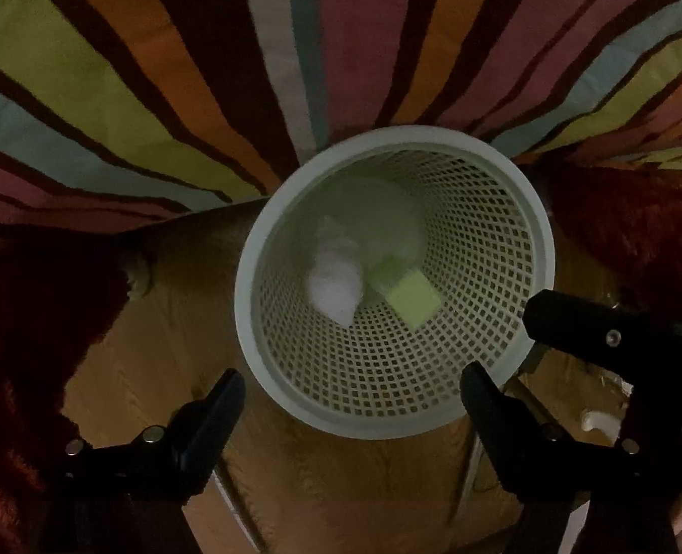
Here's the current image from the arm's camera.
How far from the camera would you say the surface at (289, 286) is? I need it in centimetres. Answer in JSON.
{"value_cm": 30.4}
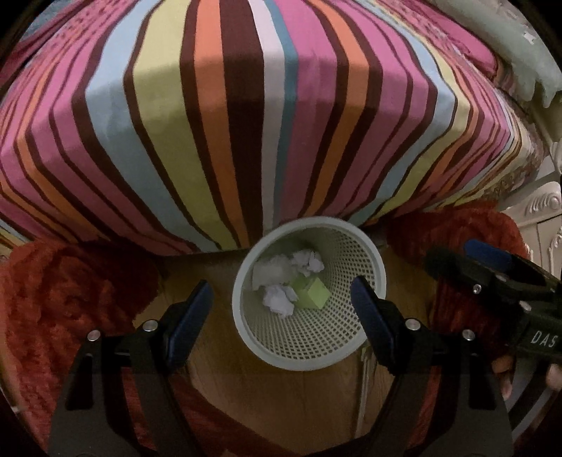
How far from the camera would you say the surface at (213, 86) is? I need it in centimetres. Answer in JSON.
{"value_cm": 10.2}
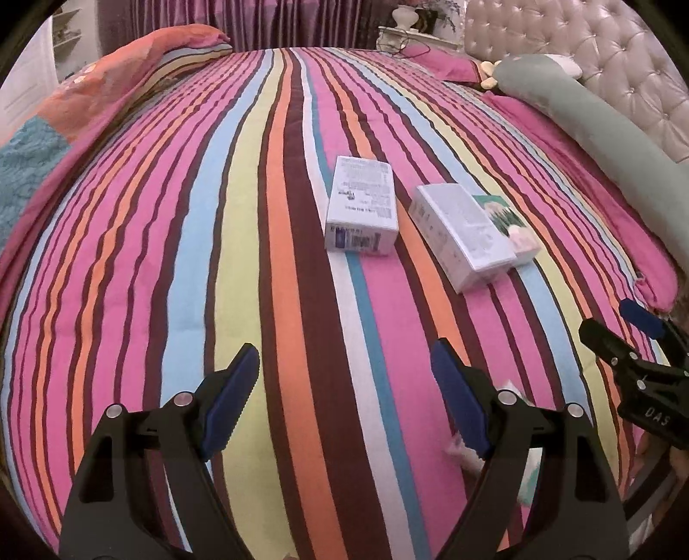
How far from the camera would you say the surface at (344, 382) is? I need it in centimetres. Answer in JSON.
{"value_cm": 14.0}
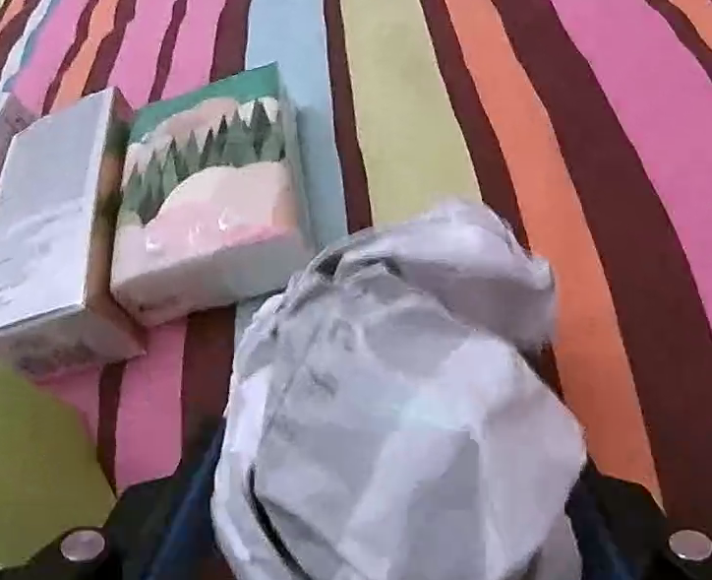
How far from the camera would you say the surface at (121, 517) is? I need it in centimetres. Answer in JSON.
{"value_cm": 8.6}
